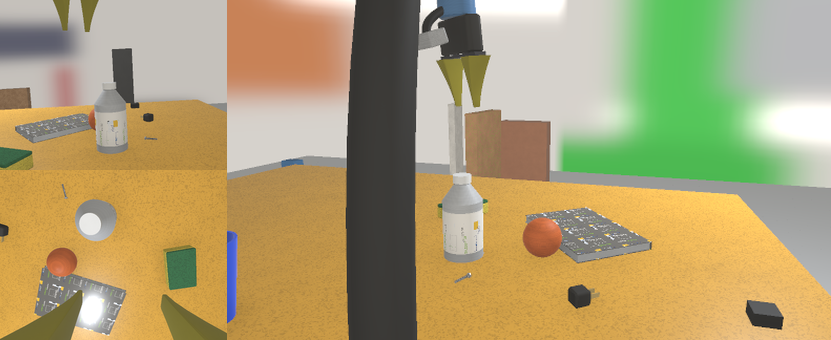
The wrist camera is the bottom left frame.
Straight-line distance, the bottle seen at (94, 221) to the ball seen at (61, 262): 14.8 cm.
The point at (120, 185) and the bolt seen at (64, 192) are 11.9 cm apart.
The z-distance from the camera to the bolt seen at (64, 192) is 31.4 cm.
In terms of distance to the camera, between the book seen at (94, 299) and the sponge seen at (180, 267) the larger belongs to the book.
